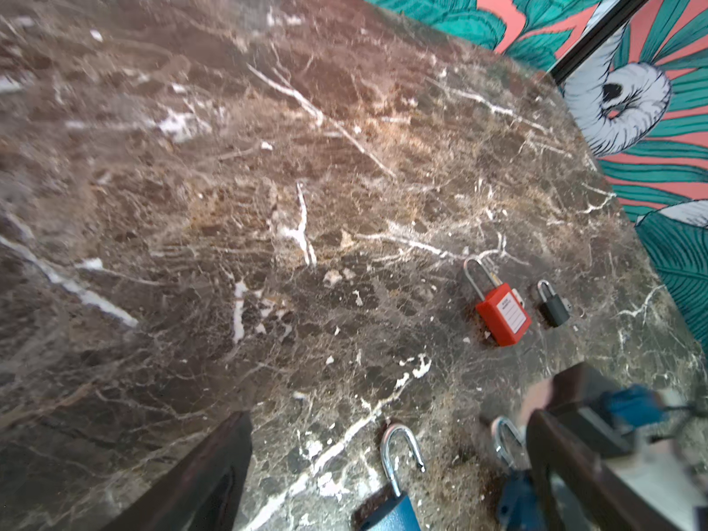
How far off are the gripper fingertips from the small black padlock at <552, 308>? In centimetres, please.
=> 31.2
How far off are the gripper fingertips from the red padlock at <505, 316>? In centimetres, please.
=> 22.3
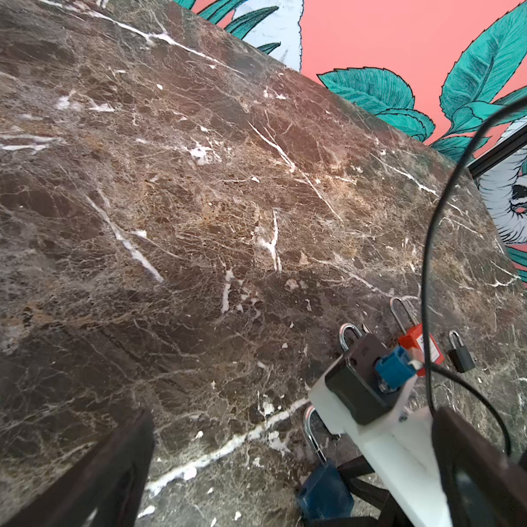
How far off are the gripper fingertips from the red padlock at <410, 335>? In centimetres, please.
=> 28.1
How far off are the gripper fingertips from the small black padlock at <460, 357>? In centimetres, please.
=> 37.6
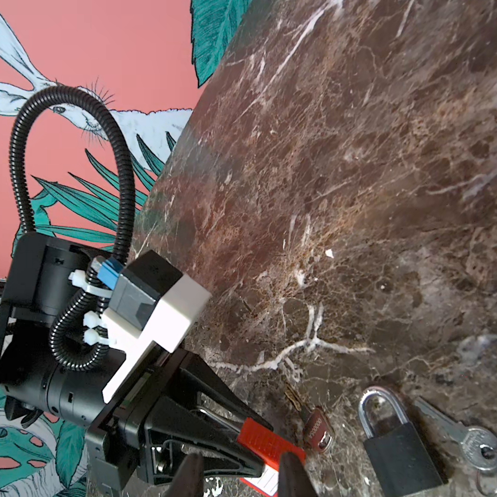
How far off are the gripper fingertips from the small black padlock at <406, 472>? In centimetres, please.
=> 10.9
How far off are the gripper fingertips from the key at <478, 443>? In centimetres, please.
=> 12.1
